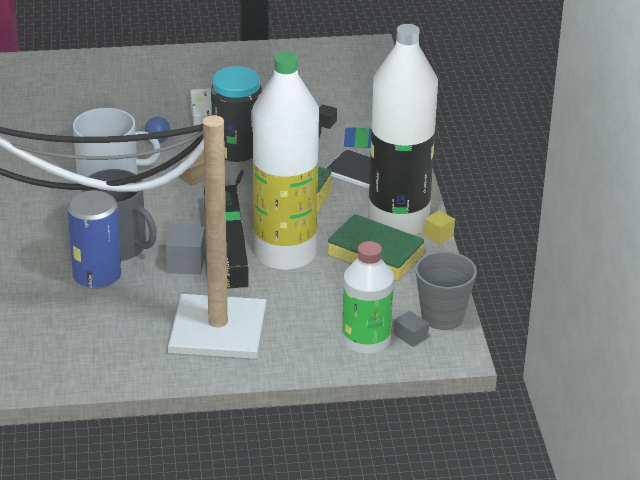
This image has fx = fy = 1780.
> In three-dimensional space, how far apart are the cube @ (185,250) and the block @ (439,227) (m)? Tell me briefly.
Looks like 0.36 m.
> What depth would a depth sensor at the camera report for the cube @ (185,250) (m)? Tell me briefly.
2.43 m, roughly.
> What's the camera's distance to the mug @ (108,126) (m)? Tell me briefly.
2.65 m.
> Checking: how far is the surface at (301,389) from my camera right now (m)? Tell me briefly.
Looks like 2.26 m.
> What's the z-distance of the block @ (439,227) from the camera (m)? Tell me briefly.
The camera is 2.50 m from the block @ (439,227).
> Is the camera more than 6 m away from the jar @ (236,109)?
No.
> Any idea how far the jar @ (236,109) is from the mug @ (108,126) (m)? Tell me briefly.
Around 0.20 m.
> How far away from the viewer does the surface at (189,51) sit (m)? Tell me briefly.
The surface at (189,51) sits about 2.94 m away.
